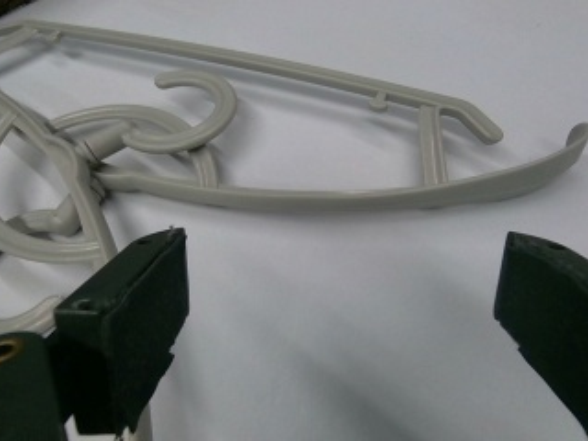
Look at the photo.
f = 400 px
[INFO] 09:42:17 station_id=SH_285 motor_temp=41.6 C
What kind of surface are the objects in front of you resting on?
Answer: They are resting on a plain, smooth, whitish surface.
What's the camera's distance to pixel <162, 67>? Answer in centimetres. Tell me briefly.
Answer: From the viewpoint of this photo, pixel <162, 67> is 26.0cm away.
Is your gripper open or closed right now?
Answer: Your gripper is open, with a wide gap between its two dark fingers.
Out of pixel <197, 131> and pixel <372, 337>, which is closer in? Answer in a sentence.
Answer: Of pixel <197, 131> and pixel <372, 337>, nearest the camera position is pixel <372, 337>.
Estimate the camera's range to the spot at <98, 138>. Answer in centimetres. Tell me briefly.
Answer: The spot at <98, 138> is at a depth of 18.9cm.
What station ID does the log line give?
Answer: SH_285
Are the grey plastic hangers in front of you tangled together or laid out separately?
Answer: tangled together
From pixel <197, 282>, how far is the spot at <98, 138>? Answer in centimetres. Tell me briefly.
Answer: Going straight from pixel <197, 282> to the spot at <98, 138> covers 8.6cm.
